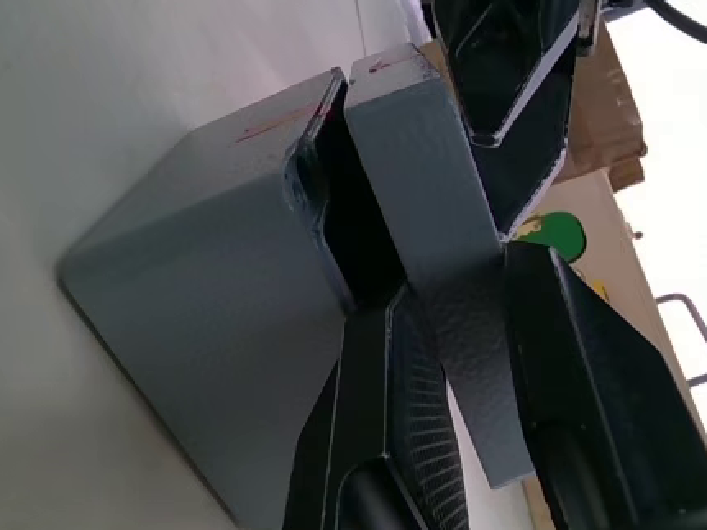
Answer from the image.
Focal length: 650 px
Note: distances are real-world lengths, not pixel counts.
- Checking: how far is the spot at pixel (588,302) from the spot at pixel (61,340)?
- A straight line from the spot at pixel (588,302) to the spot at pixel (61,340) would be 8.1 cm long.
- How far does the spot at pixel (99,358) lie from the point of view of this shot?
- Measured from the camera, the spot at pixel (99,358) is 11.1 cm away.
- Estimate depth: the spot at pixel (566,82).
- The range from the camera to the spot at pixel (566,82) is 14.7 cm.
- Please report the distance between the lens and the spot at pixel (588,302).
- The depth of the spot at pixel (588,302) is 7.2 cm.
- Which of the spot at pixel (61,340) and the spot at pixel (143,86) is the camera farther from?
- Of the spot at pixel (61,340) and the spot at pixel (143,86), the one farther from the camera is the spot at pixel (143,86).
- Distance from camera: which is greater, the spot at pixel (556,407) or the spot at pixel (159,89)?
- Comparing the spot at pixel (556,407) with the spot at pixel (159,89), the object at greater depth is the spot at pixel (159,89).
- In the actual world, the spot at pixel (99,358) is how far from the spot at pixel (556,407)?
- The 3D distance between the spot at pixel (99,358) and the spot at pixel (556,407) comes to 8.0 cm.
